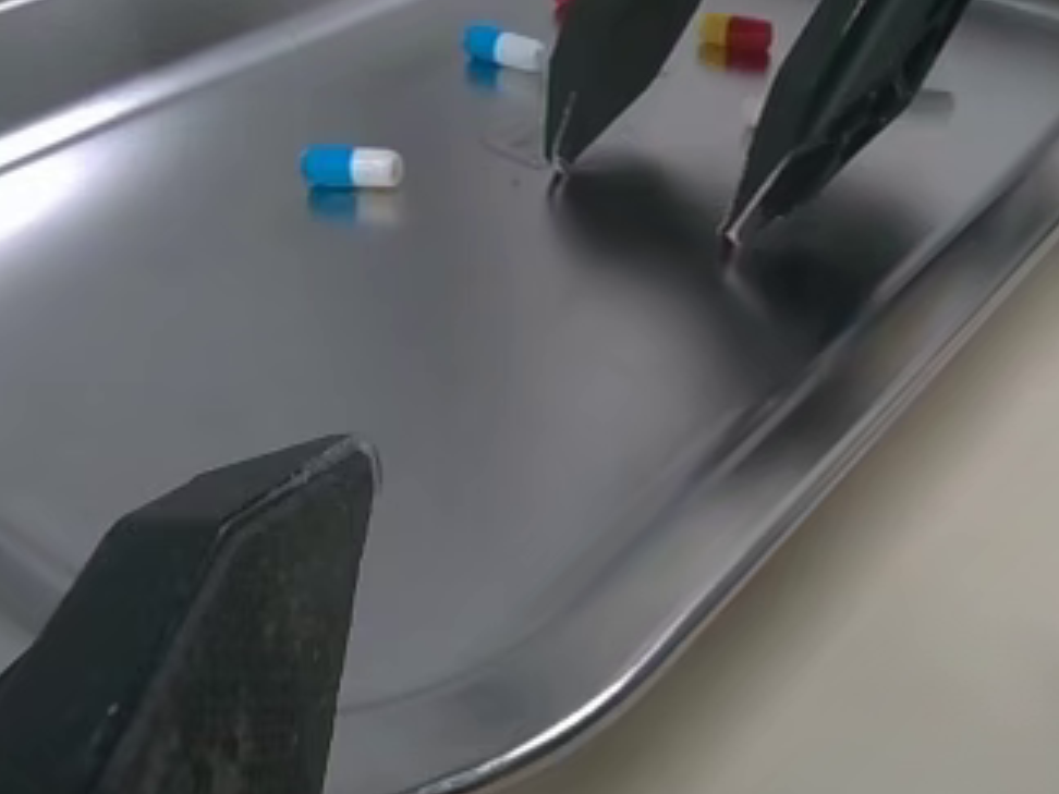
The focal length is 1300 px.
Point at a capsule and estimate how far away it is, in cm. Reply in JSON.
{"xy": [325, 165], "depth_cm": 24.2}
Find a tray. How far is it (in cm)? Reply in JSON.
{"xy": [4, 263], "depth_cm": 22.1}
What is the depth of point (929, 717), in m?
0.150
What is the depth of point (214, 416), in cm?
19.0
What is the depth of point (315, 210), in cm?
23.8
